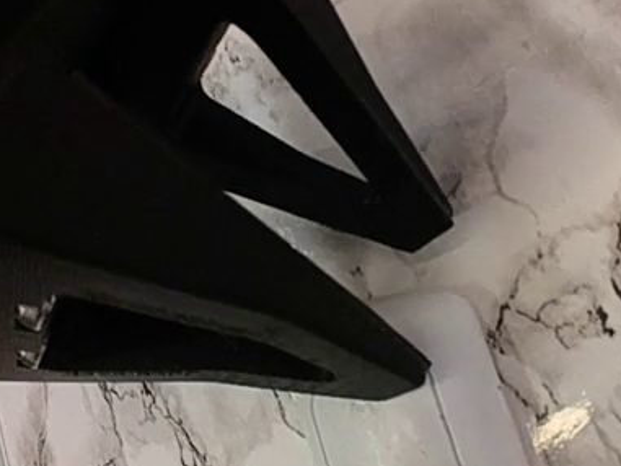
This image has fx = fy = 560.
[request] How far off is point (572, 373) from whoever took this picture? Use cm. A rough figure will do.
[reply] 11 cm
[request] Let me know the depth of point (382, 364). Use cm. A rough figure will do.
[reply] 8 cm
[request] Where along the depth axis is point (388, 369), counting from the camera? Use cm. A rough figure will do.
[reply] 9 cm
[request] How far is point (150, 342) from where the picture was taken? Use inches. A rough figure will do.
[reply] 4 in
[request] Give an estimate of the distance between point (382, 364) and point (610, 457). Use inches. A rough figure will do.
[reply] 2 in
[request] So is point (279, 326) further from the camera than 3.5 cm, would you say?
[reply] yes
